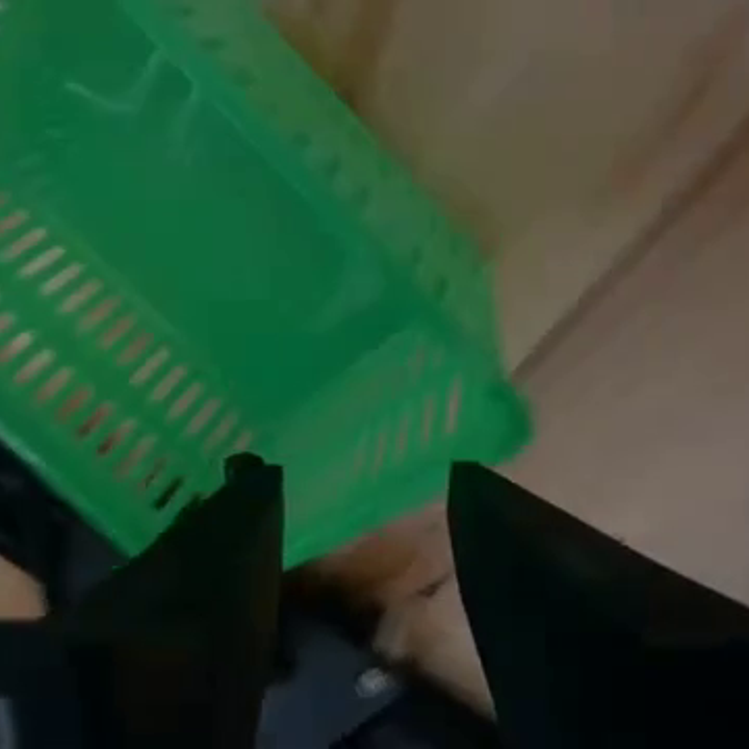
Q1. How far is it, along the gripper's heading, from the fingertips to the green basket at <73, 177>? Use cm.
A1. Around 8 cm forward.

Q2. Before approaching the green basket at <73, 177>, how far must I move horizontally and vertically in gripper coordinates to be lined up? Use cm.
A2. Move the gripper 7 cm to the left and 5 cm up.

